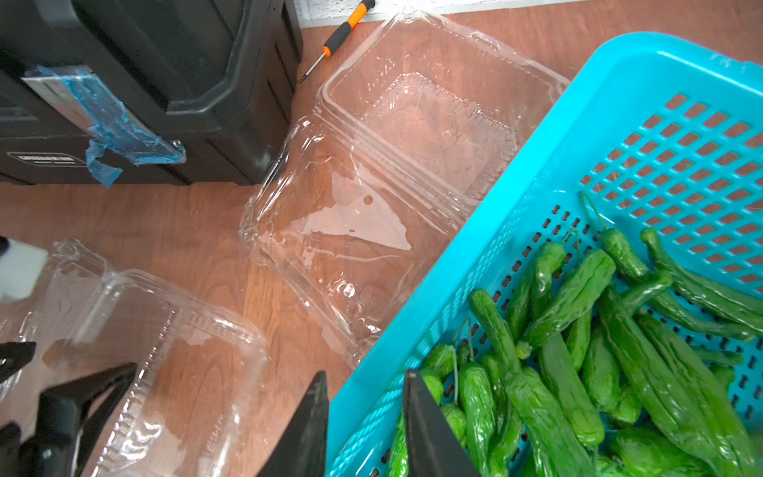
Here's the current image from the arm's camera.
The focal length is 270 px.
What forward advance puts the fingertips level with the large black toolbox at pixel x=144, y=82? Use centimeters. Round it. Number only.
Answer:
10
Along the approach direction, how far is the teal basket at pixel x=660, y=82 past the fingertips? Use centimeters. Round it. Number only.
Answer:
11
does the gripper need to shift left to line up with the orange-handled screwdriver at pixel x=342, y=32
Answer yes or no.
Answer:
yes
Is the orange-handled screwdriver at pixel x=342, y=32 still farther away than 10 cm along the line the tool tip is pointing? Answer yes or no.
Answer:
yes
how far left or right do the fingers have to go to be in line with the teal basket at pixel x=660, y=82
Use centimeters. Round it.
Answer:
right: 17
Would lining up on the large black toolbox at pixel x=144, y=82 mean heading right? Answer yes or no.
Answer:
no
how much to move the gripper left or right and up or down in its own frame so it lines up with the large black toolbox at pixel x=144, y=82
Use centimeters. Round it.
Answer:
left: 12, up: 9
